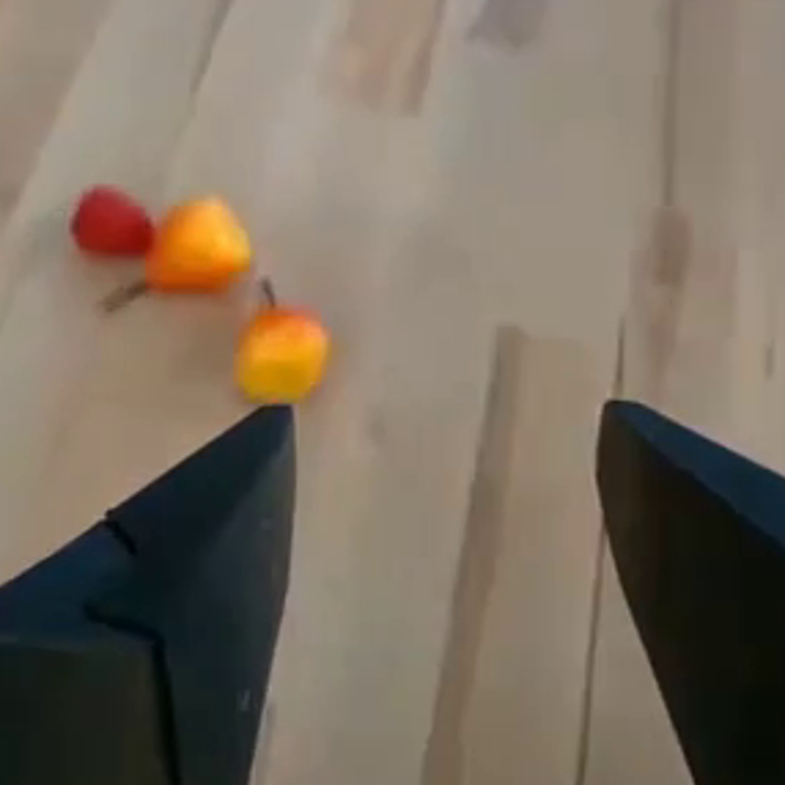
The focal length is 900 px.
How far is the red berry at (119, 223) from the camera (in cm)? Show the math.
Physical size ≈ 2.8 cm
Edge pixels: (72, 214), (155, 231)
Size in pixels = √((155 - 72)² + (231 - 214)²) = 85 px
Distance from the camera = focal length × physical size / size in pixels = 900 × 2.8 / 85 = 29.6 cm
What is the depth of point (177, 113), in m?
0.342
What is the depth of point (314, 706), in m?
0.256
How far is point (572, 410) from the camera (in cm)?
30.6
